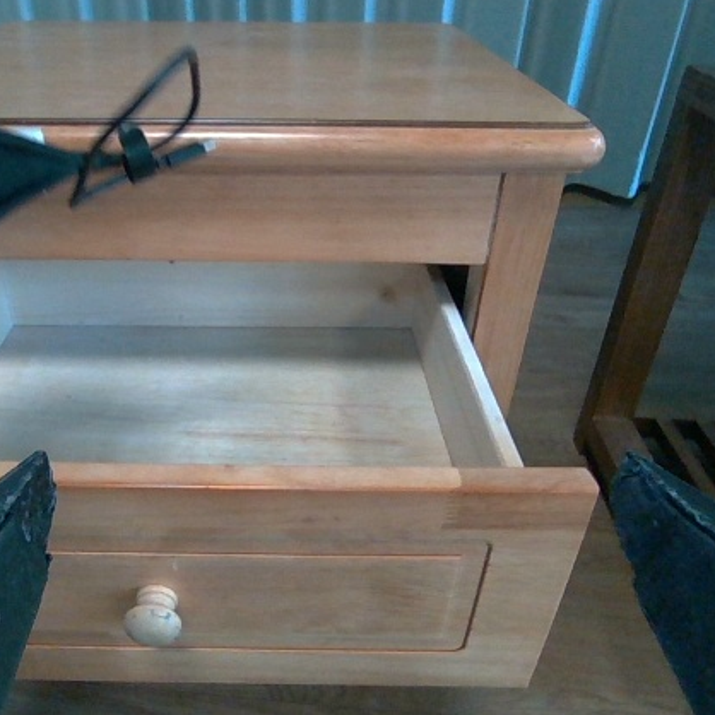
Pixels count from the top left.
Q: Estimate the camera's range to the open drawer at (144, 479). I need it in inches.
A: 10.7
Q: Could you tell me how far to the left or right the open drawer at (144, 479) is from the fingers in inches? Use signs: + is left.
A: 2.2
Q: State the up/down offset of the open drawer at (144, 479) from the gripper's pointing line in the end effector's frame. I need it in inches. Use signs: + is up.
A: -4.8
